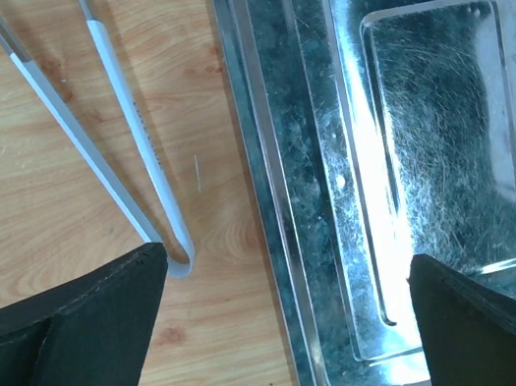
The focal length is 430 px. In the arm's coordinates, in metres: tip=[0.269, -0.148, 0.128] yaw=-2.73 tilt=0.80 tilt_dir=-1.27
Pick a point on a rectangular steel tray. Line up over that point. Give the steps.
Rectangular steel tray: at (435, 82)
Spot straight below the gripper: (267, 222)
Offset right in the image ~ 0.104 m
Offset up in the image ~ 0.089 m
Image right, in the arm's axes = (cos(yaw), sin(yaw)) = (cos(-2.73), sin(-2.73)) = (-0.916, -0.400)
Image up, in the arm's axes = (-sin(yaw), cos(yaw)) = (0.400, -0.916)
Move = offset right * image right + offset up * image up = 0.104 * (-0.916, -0.400) + 0.089 * (0.400, -0.916) = (-0.060, -0.123) m
Goal = tip + move = (0.269, -0.148) + (-0.060, -0.123) = (0.209, -0.271) m
Length of the move = sqrt((-0.060)**2 + (-0.123)**2) = 0.137 m
Lined up before moving (within 0.02 m)? 0.137 >= 0.02, so no
